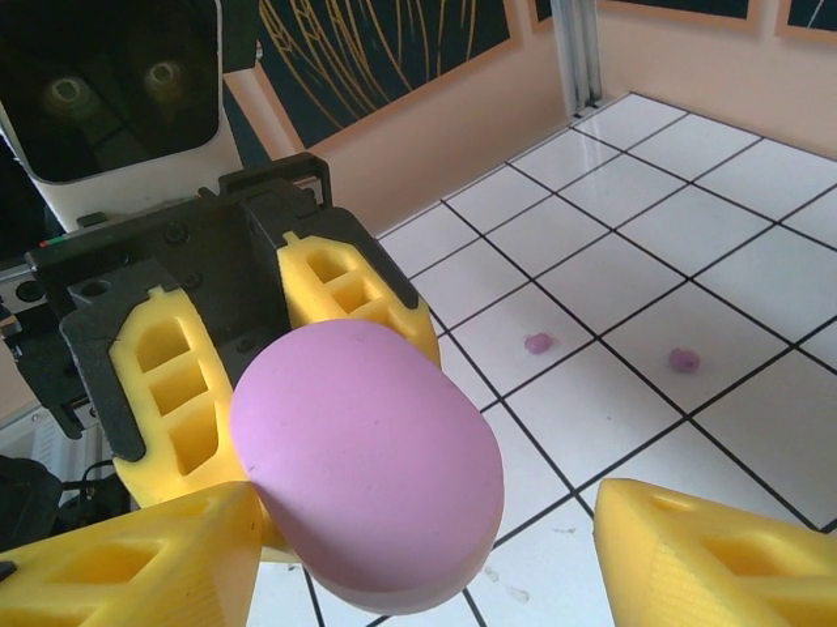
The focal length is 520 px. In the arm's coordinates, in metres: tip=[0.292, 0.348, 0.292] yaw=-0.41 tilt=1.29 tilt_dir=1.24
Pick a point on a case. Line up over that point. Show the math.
Case: at (366, 463)
Where the gripper would land: (429, 509)
Error right in the image ≈ -0.005 m
Error up in the image ≈ 0.001 m
Image right, in the arm's axes = (cos(yaw), sin(yaw)) = (cos(-0.41), sin(-0.41)) = (0.917, -0.399)
Image up, in the arm's axes = (-sin(yaw), cos(yaw)) = (0.399, 0.917)
Move = error right · image right + error up · image up = -0.005 · (0.917, -0.399) + 0.001 · (0.399, 0.917) = (-0.004, 0.003) m
New position = tip + move = (0.292, 0.348) + (-0.004, 0.003) = (0.288, 0.351) m
Length of the move = √((-0.004)² + 0.003²) = 0.005 m
Lined up to begin with (within 0.02 m)? 0.005 < 0.02, so yes
